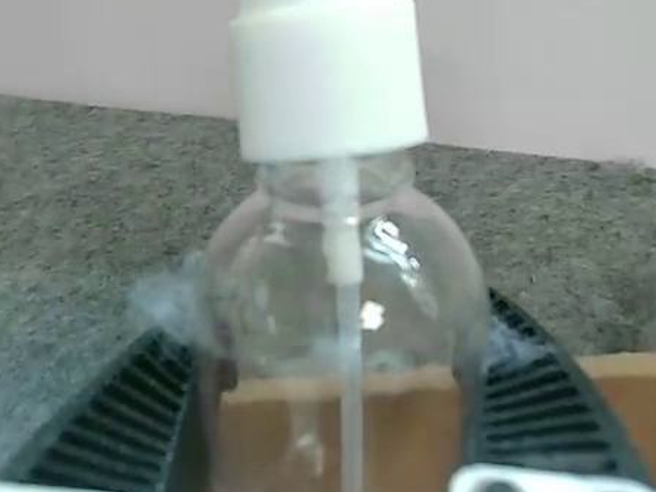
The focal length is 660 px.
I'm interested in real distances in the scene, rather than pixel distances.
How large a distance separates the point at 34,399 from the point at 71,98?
188 millimetres

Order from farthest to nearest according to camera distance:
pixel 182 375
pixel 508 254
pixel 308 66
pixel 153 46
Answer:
pixel 153 46
pixel 508 254
pixel 182 375
pixel 308 66

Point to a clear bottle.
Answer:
(340,278)

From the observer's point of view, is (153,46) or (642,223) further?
(153,46)

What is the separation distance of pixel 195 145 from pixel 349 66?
0.724 feet

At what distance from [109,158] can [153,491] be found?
225mm

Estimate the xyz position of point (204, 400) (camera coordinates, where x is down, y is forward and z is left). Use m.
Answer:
(0.024, 0.104, 0.019)

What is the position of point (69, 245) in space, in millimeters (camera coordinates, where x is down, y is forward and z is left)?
(0, 242, 97)

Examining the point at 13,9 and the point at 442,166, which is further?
the point at 13,9

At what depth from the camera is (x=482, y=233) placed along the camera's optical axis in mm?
240

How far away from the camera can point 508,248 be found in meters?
0.233

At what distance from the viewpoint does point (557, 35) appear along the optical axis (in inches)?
9.70

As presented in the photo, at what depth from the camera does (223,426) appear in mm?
102

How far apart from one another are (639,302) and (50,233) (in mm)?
206

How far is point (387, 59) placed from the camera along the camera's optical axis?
8.3 centimetres

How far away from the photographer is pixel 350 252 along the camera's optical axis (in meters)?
0.090

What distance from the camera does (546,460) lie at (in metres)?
0.083

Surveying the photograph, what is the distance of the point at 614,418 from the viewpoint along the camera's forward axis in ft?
0.292
